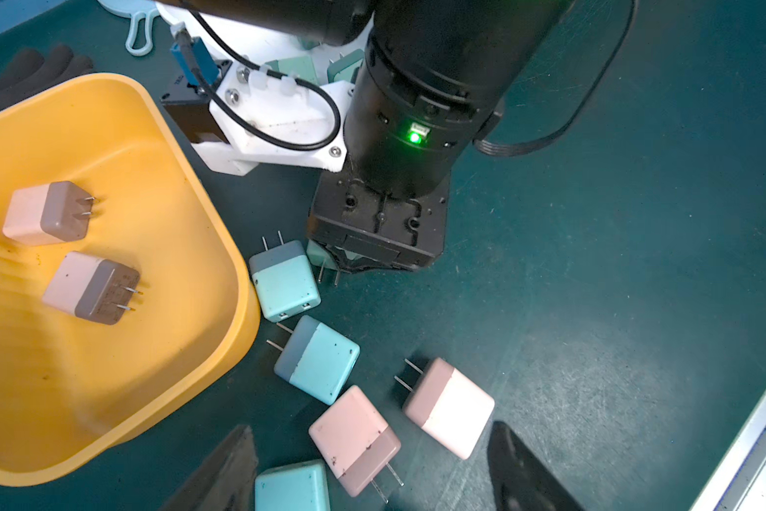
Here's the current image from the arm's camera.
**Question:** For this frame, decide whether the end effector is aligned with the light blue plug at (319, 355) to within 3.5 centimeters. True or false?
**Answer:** False

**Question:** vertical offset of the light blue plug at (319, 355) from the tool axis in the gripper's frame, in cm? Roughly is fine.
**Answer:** Move the gripper 7 centimeters down.

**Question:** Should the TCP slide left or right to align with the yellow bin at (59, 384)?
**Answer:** My answer: left.

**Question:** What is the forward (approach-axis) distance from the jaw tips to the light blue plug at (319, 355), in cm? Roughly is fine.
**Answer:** Around 10 centimeters forward.

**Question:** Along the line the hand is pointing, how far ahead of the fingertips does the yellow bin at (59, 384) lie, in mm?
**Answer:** Something like 95 millimeters.

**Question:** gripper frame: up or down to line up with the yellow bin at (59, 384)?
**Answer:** It's down.

